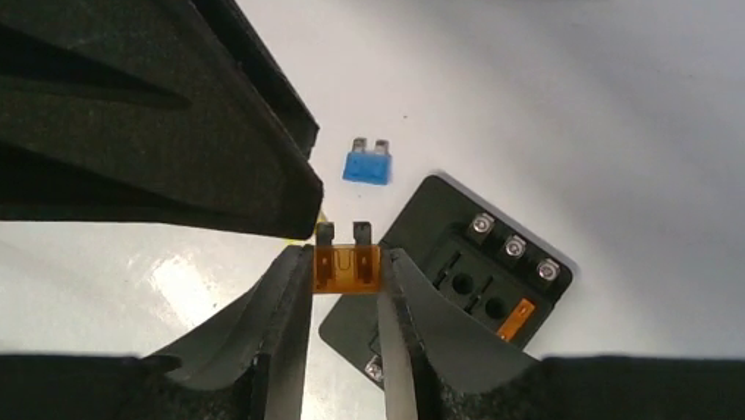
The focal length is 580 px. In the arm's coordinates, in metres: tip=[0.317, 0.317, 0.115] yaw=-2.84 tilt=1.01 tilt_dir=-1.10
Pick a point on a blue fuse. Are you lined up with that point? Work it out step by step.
Blue fuse: pixel (367, 165)
Where the gripper would land if it went straight down: (334, 260)
Gap right in the picture ≈ -0.016 m, after correcting for the viewing angle (in raw pixels, the point is right of the landing spot)
Gap up in the picture ≈ 0.040 m
Picture right, in the arm's axes = (cos(yaw), sin(yaw)) = (cos(-2.84), sin(-2.84)) = (-0.955, -0.297)
Picture up, in the arm's axes = (-sin(yaw), cos(yaw)) = (0.297, -0.955)
Move = gap right × picture right + gap up × picture up = -0.016 × (-0.955, -0.297) + 0.040 × (0.297, -0.955) = (0.027, -0.033) m
Target = tip + move = (0.317, 0.317) + (0.027, -0.033) = (0.344, 0.284) m
Length of the move = √(0.027² + (-0.033)²) = 0.043 m
Lined up (within 0.02 m)? 0.043 ≥ 0.02, so no
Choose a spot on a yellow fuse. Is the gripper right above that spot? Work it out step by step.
Yellow fuse: pixel (343, 268)
Where the gripper would land if it went straight down: (334, 260)
Gap right in the picture ≈ 0.002 m
Gap up in the picture ≈ -0.002 m
Picture right, in the arm's axes = (cos(yaw), sin(yaw)) = (cos(-2.84), sin(-2.84)) = (-0.955, -0.297)
Picture up, in the arm's axes = (-sin(yaw), cos(yaw)) = (0.297, -0.955)
Move = gap right × picture right + gap up × picture up = 0.002 × (-0.955, -0.297) + (-0.002) × (0.297, -0.955) = (-0.003, 0.001) m
Target = tip + move = (0.317, 0.317) + (-0.003, 0.001) = (0.314, 0.318) m
Length of the move = √((-0.003)² + 0.001²) = 0.003 m
Lined up (within 0.02 m)? 0.003 < 0.02, so yes
